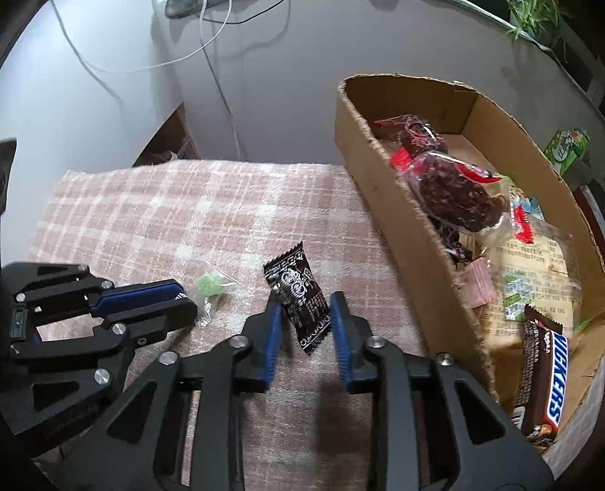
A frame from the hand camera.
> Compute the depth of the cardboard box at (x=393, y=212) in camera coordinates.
10.5 cm
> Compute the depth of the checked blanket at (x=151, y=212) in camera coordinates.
15.8 cm
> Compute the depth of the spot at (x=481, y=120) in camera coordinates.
16.3 cm
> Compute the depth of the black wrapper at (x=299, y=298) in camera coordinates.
11.6 cm
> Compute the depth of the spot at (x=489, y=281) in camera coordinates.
8.3 cm
